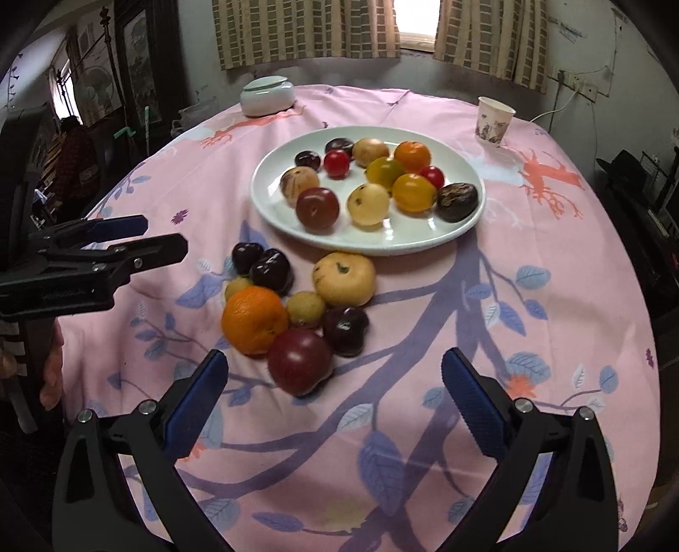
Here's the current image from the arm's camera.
<question>How much is the distance from the plate at 424,244 to pixel 431,416? Round it.</question>
<answer>5 in</answer>
<question>How much is the distance from pixel 352,493 to pixel 414,274? Round it.</question>
<answer>7 in</answer>
<question>How much is the distance from pixel 314,355 to pixel 230,398? Round it.</question>
<answer>3 in</answer>
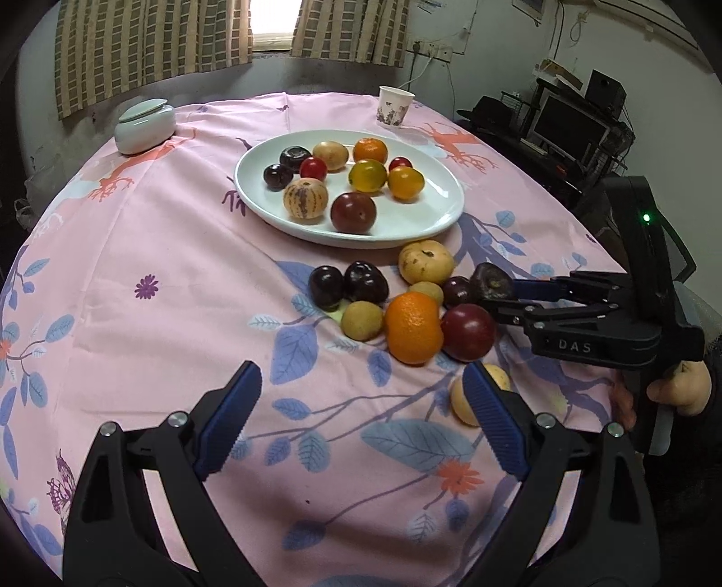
<question>How much is the distance from the glossy red plum at 467,332 to pixel 332,111? Round it.</question>
<answer>22 in</answer>
<question>How much is the distance from pixel 408,123 to the pink tablecloth at 136,235? Round it.</question>
<answer>22 in</answer>
<question>How much is the distance from the oval white plate at 433,212 to the paper cup at 395,107? Round it.</question>
<answer>13 in</answer>
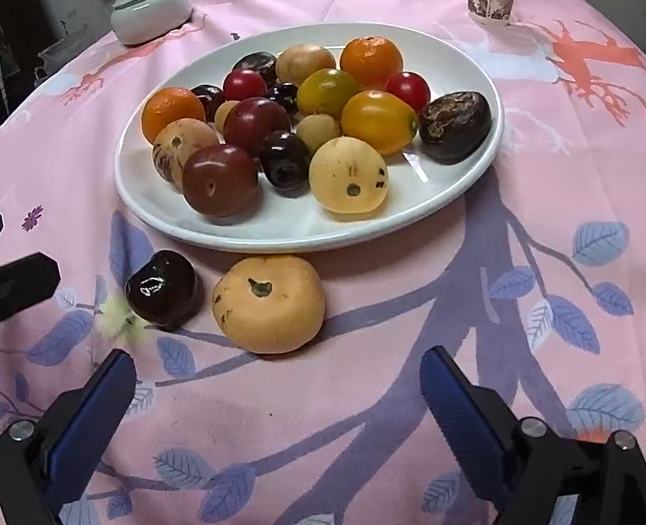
<question>How much is the distance from the pink tablecloth at 404,368 to pixel 410,503? Round it.</question>
<answer>2 in</answer>
<question>How much is the distance from pixel 431,63 to pixel 340,204? Round it.</question>
<answer>6 in</answer>
<question>How much is the distance from pixel 367,448 to pixel 296,144? Round it.</question>
<answer>6 in</answer>
